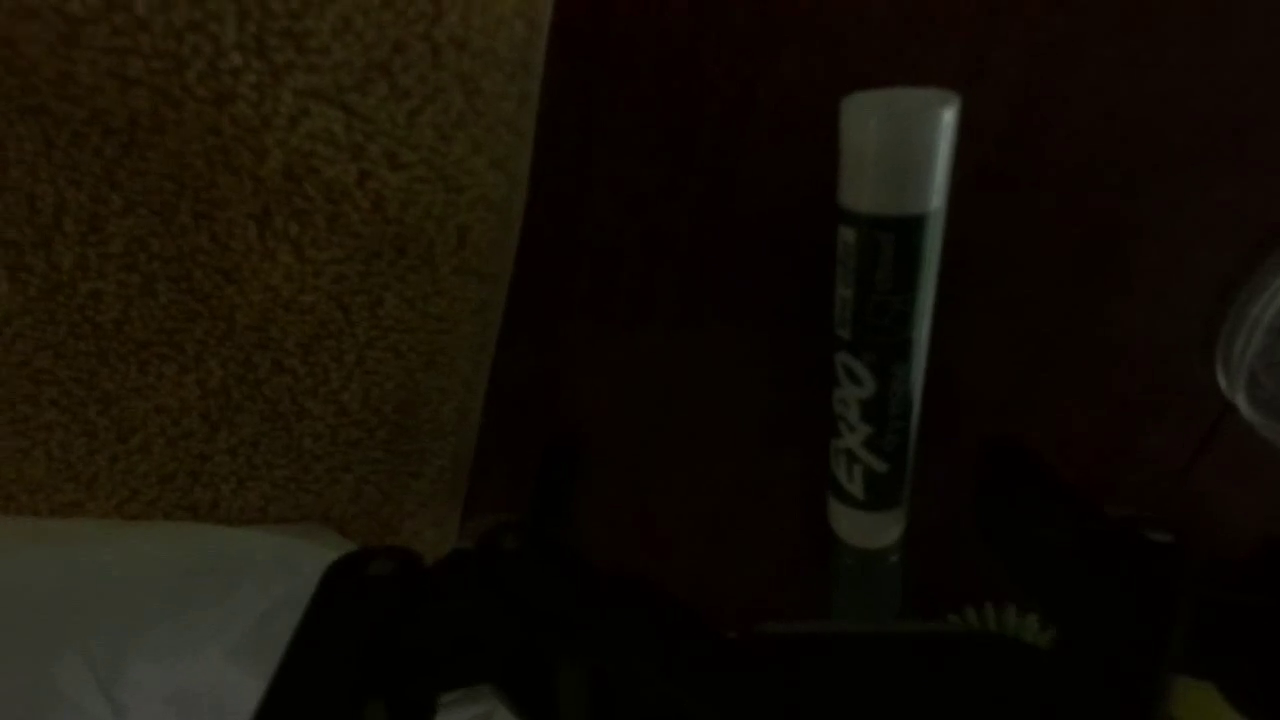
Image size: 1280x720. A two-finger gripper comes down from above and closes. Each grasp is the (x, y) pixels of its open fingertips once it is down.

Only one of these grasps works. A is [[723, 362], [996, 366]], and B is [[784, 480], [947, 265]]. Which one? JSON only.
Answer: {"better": "A", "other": "slips"}

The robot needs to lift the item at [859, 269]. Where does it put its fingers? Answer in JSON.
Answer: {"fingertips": [[766, 397], [955, 373]]}

